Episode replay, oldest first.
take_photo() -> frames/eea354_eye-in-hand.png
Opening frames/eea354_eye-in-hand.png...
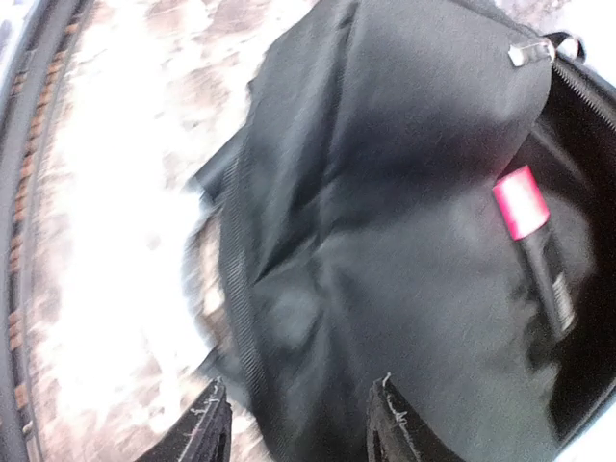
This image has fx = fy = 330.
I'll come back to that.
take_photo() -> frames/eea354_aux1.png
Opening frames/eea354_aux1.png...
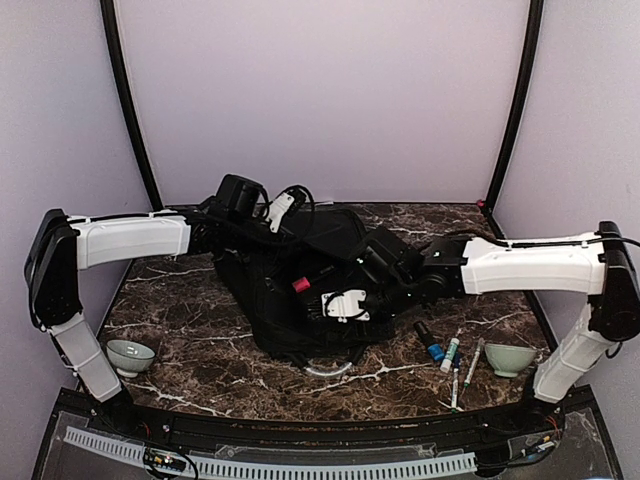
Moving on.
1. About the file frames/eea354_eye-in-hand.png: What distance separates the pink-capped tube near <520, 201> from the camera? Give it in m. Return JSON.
{"answer_m": 0.147}
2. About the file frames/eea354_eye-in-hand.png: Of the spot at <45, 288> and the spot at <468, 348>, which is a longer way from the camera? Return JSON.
{"answer": "spot at <45, 288>"}
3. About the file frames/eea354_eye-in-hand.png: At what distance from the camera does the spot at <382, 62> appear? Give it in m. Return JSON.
{"answer_m": 0.109}
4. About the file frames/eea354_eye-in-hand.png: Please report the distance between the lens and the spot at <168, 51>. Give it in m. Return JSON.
{"answer_m": 0.191}
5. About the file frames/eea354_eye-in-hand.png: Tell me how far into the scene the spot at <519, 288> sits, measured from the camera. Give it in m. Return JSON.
{"answer_m": 0.153}
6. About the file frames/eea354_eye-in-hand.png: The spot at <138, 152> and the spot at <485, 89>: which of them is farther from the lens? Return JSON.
{"answer": "spot at <138, 152>"}
